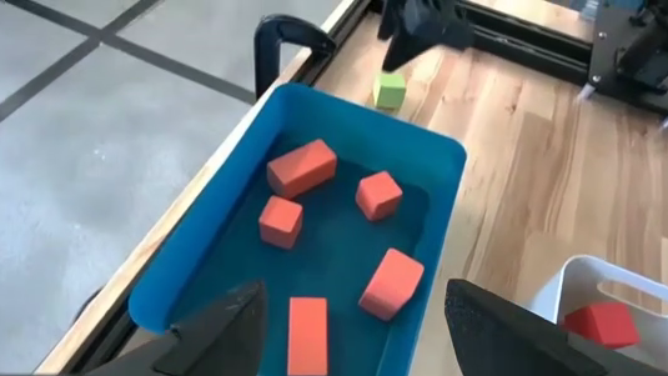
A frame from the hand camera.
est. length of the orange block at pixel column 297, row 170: 7 cm
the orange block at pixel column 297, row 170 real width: 4 cm
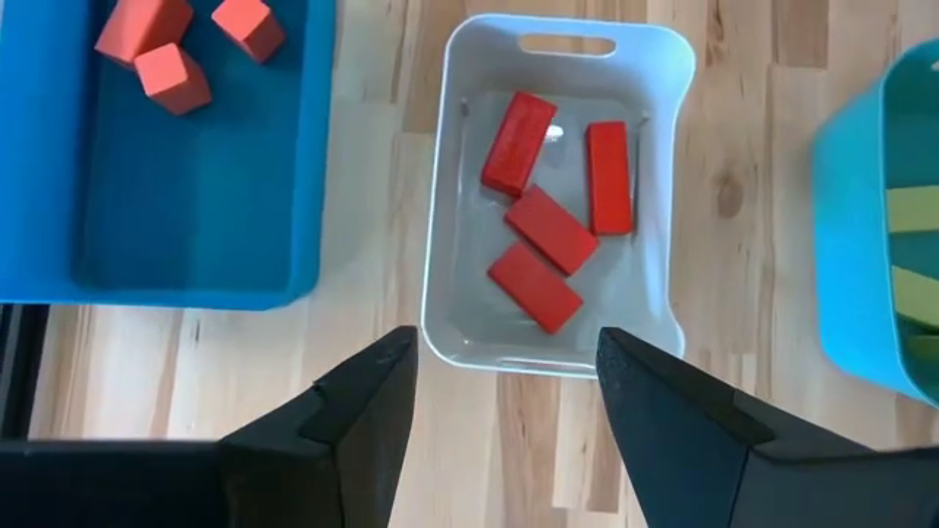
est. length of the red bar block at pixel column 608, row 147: 8 cm
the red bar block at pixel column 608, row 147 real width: 3 cm
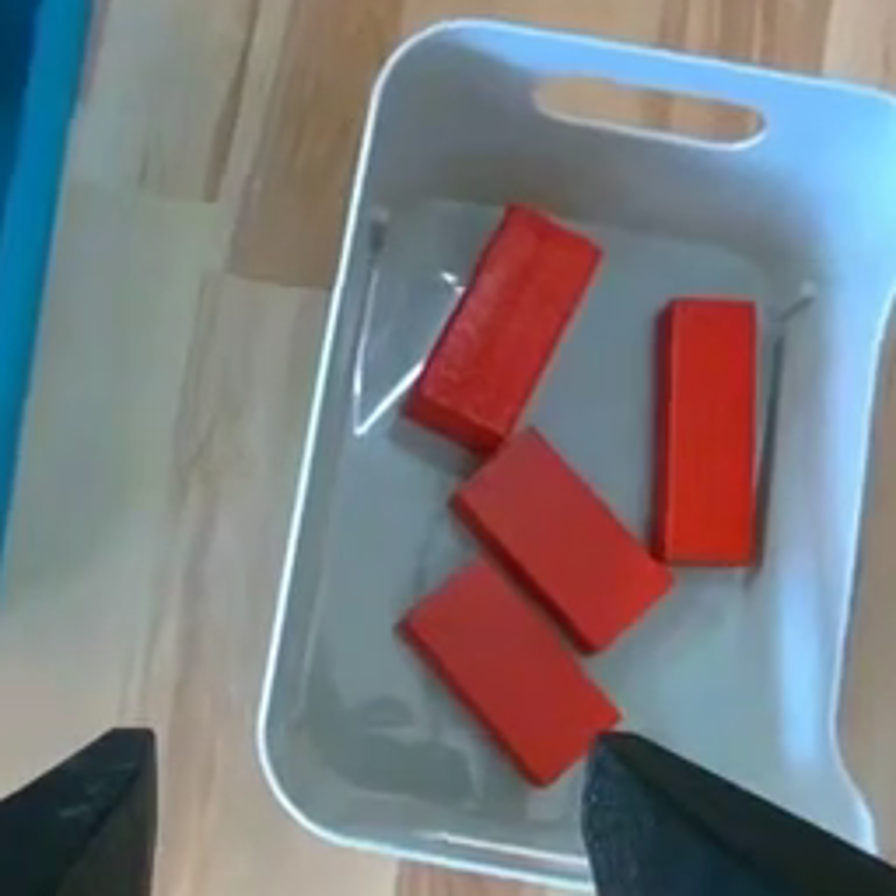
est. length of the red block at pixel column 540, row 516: 6 cm
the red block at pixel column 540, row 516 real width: 3 cm
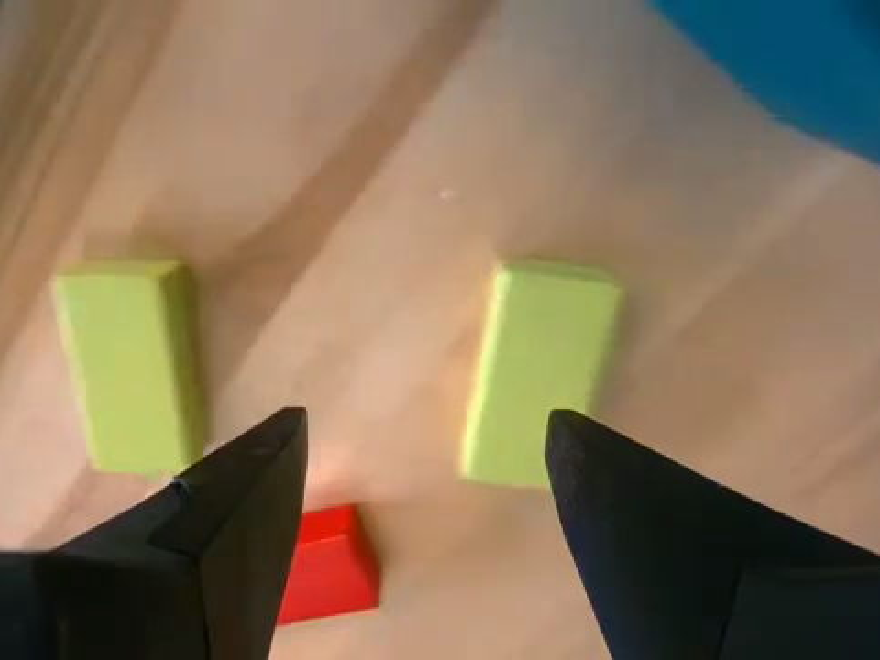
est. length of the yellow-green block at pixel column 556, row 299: 6 cm
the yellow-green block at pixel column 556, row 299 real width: 3 cm
